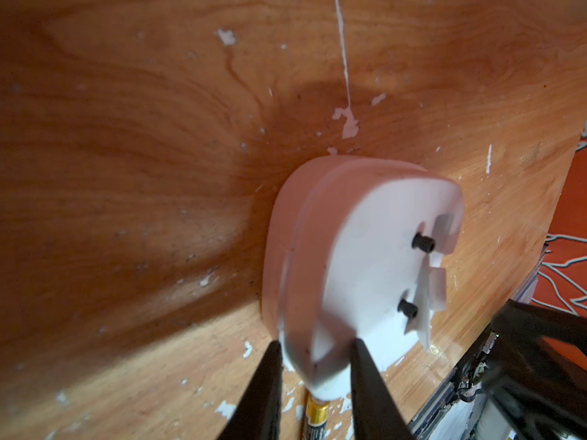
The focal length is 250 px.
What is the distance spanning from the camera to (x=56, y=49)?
0.190ft

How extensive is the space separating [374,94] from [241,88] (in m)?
0.062

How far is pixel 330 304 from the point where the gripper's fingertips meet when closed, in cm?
2.7

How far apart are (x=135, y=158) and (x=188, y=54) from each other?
30mm

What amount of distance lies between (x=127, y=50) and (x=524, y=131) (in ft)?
1.033

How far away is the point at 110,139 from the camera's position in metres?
0.068

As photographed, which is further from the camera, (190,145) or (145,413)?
(145,413)

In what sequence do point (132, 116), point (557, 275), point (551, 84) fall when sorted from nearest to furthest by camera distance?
point (132, 116)
point (551, 84)
point (557, 275)

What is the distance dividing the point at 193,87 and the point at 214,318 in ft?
0.255

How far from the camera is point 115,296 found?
0.265ft

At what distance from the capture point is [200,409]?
4.46 inches

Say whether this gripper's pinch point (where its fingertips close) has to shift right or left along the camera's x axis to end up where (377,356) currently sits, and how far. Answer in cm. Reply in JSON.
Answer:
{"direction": "right", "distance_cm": 2.9}

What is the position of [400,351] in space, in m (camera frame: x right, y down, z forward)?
(0.054, 0.061, 0.121)

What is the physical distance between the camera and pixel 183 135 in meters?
0.076

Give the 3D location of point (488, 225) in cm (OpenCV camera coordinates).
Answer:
(21.0, 0.6, 24.6)

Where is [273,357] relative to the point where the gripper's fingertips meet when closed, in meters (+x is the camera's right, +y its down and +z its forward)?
(-0.015, -0.004, -0.011)

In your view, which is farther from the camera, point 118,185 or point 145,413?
point 145,413

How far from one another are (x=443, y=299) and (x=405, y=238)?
49mm

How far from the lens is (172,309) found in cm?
9.2

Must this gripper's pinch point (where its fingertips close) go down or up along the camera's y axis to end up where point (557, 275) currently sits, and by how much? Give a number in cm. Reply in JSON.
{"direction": "down", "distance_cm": 7.8}

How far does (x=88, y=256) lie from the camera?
0.242ft

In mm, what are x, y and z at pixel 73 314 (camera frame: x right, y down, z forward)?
(-61, 25, 77)

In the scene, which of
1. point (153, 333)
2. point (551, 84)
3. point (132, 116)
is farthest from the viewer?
point (551, 84)

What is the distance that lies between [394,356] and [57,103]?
0.147m

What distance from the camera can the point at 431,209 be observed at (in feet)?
0.323

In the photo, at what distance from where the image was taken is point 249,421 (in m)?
0.063

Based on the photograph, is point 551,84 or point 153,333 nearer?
point 153,333
